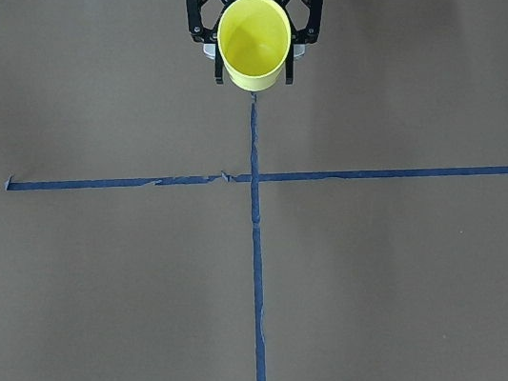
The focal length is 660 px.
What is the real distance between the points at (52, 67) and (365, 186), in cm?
44.6
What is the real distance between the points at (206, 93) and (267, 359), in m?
0.344
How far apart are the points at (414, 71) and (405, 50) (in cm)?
3.6
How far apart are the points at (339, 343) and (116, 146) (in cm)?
36.8
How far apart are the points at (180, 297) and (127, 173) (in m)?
0.171
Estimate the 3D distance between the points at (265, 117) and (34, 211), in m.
0.309
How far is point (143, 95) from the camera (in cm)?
87.8
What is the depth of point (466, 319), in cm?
77.7
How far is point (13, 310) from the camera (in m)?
0.757
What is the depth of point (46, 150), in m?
0.840
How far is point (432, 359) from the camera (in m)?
0.755
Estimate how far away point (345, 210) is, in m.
0.823
